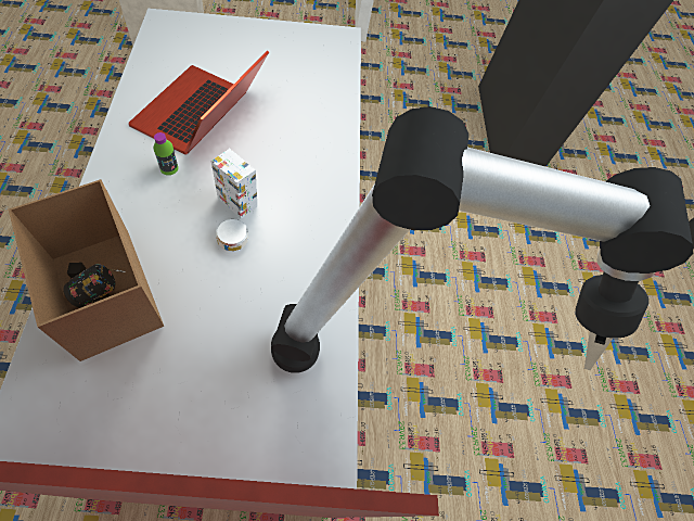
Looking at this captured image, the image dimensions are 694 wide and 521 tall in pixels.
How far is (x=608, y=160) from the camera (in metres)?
2.59

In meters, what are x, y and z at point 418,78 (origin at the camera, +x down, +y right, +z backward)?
(-1.055, 0.404, -2.728)

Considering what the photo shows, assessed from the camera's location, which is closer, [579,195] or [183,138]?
[579,195]

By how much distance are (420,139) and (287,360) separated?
0.71 metres

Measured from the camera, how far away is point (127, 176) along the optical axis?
127.6 cm

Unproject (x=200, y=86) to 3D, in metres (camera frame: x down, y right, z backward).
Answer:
(-0.571, -0.484, -1.472)

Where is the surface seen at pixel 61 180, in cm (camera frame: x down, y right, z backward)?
(-37.8, -135.5, -206.5)

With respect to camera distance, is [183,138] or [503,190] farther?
[183,138]

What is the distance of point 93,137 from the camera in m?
2.21

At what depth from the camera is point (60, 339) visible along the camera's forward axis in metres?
0.89

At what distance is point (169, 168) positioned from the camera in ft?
4.18

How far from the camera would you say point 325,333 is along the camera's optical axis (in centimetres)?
112.9

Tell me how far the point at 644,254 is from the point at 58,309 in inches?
42.63

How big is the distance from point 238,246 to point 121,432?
0.51 metres

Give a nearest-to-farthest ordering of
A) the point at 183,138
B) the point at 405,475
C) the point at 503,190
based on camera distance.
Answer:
1. the point at 503,190
2. the point at 183,138
3. the point at 405,475

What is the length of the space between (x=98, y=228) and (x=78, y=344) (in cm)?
31.7

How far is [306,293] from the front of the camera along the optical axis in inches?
31.72

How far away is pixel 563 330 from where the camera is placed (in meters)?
2.04

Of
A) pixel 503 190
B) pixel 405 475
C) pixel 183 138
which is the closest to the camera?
pixel 503 190

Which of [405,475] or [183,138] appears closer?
[183,138]

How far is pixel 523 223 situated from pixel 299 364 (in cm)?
65.7

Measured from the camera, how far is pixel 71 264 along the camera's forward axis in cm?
108.6

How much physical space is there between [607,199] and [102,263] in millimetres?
1094
